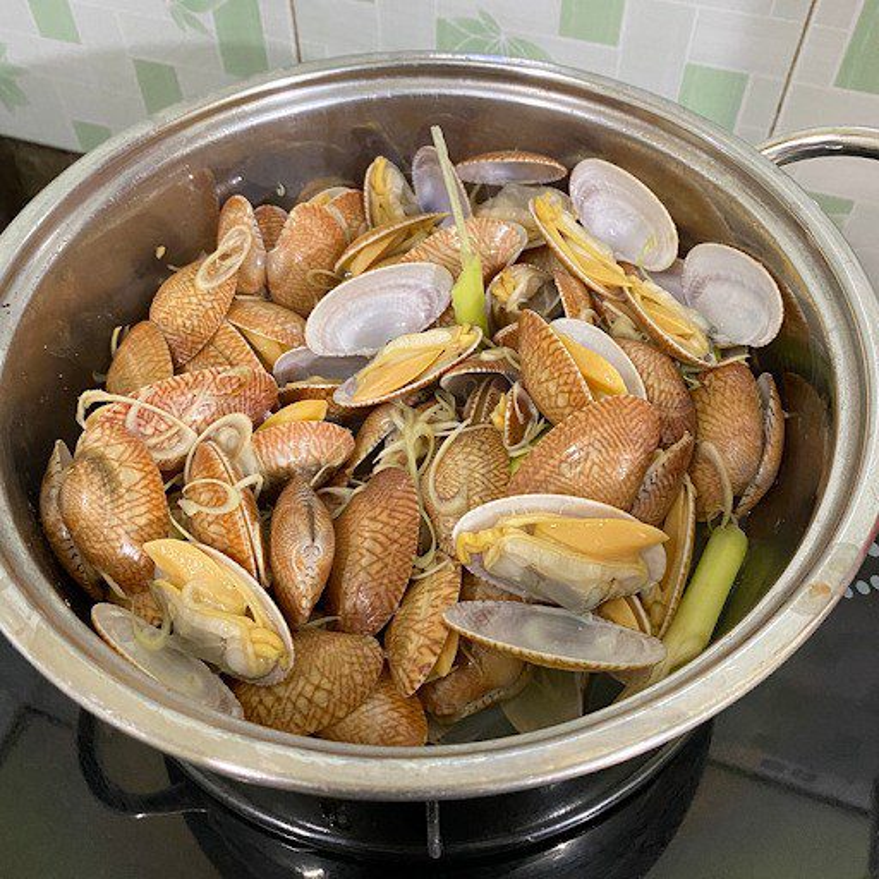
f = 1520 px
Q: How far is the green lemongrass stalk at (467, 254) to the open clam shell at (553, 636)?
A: 113 millimeters
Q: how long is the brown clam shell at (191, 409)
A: 51 millimeters
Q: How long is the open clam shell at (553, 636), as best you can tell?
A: 54 millimeters
